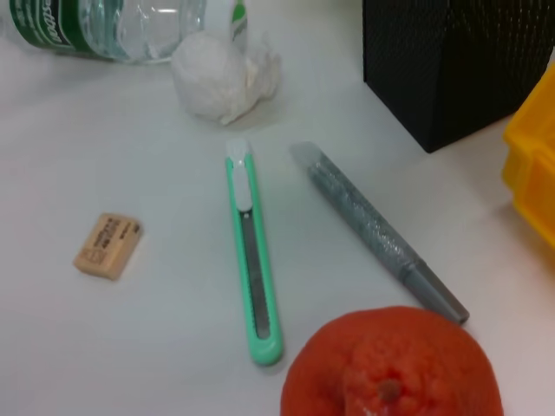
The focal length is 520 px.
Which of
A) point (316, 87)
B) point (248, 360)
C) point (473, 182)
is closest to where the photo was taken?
point (248, 360)

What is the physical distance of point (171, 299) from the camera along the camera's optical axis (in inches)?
10.39

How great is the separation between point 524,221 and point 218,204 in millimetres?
159

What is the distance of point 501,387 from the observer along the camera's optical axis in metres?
0.221

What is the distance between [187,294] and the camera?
0.868 ft

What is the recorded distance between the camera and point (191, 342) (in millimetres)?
250

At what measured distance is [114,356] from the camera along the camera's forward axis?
25.1 centimetres

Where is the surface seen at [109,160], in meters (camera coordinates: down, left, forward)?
(-0.030, 0.106, 0.321)

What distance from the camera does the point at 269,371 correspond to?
23.8 cm

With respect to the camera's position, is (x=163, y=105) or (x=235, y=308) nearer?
(x=235, y=308)

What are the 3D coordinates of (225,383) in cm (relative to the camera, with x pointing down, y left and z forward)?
(7.8, 2.6, 23.7)

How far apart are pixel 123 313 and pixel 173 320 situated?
0.027 metres

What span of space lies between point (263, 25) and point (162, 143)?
0.118 meters

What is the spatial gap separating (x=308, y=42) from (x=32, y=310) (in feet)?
0.771

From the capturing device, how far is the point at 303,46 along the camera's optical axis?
1.165ft

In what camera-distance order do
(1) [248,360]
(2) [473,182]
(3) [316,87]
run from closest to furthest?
(1) [248,360] < (2) [473,182] < (3) [316,87]

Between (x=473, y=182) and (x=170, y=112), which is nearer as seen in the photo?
(x=473, y=182)

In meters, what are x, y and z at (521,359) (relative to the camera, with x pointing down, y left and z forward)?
(0.064, -0.102, 0.227)

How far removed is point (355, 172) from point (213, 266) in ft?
0.307

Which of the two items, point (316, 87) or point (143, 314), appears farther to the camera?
point (316, 87)

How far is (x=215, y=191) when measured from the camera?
297 millimetres

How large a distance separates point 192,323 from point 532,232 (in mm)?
171

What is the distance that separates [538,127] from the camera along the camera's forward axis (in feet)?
0.717
